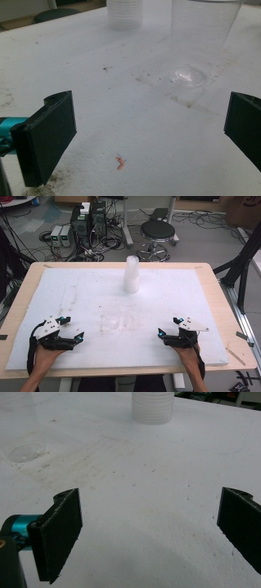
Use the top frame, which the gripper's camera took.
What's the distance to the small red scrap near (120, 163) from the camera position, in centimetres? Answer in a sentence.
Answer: Seen from the camera, the small red scrap near (120, 163) lies at a depth of 13 centimetres.
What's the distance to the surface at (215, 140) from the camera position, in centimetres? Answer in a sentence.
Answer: Seen from the camera, the surface at (215, 140) lies at a depth of 15 centimetres.
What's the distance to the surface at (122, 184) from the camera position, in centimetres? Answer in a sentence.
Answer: Seen from the camera, the surface at (122, 184) lies at a depth of 12 centimetres.
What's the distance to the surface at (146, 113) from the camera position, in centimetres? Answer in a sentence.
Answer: Seen from the camera, the surface at (146, 113) lies at a depth of 18 centimetres.
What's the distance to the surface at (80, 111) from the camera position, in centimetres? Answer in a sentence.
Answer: Seen from the camera, the surface at (80, 111) lies at a depth of 18 centimetres.
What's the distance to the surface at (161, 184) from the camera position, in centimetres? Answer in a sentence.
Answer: Seen from the camera, the surface at (161, 184) lies at a depth of 12 centimetres.
